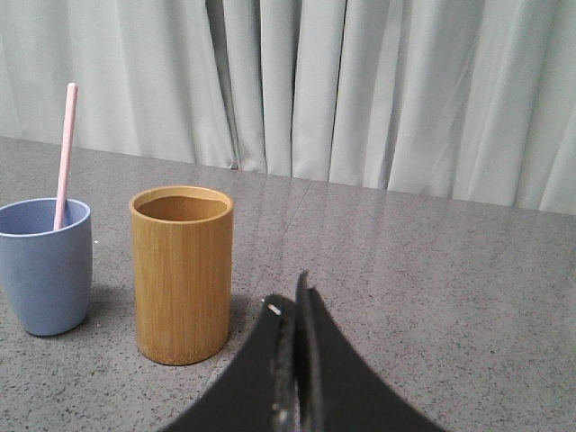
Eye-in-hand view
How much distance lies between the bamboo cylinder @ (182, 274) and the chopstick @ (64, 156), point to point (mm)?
152 millimetres
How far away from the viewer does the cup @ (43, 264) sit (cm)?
35.5 centimetres
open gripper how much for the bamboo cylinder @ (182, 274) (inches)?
3.0 inches
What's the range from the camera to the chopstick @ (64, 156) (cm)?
38.1 centimetres
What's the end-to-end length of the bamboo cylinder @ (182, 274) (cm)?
15.1 centimetres
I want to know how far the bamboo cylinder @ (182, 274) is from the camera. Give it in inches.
13.3 inches
